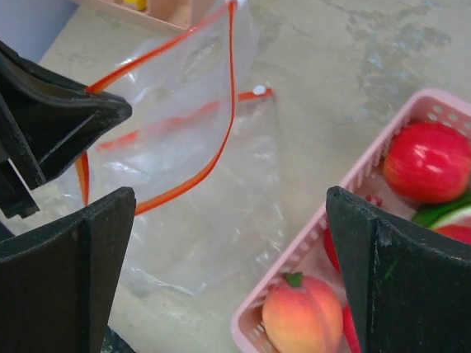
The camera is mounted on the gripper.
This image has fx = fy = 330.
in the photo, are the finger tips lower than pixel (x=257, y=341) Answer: No
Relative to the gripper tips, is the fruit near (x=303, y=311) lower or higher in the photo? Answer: Lower
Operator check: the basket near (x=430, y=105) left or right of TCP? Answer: Right
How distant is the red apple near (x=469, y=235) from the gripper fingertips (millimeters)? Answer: 209 mm
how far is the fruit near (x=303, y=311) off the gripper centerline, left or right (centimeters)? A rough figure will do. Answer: 6 cm right
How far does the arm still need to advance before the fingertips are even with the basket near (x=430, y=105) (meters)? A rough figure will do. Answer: 0.15 m
